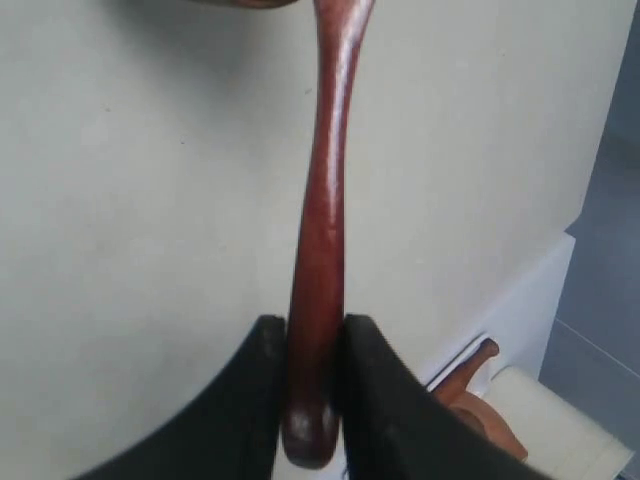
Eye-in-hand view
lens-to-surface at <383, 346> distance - 3.9 in.
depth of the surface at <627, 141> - 35.4 in.
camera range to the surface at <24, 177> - 7.8 in.
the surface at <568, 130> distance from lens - 20.7 in.
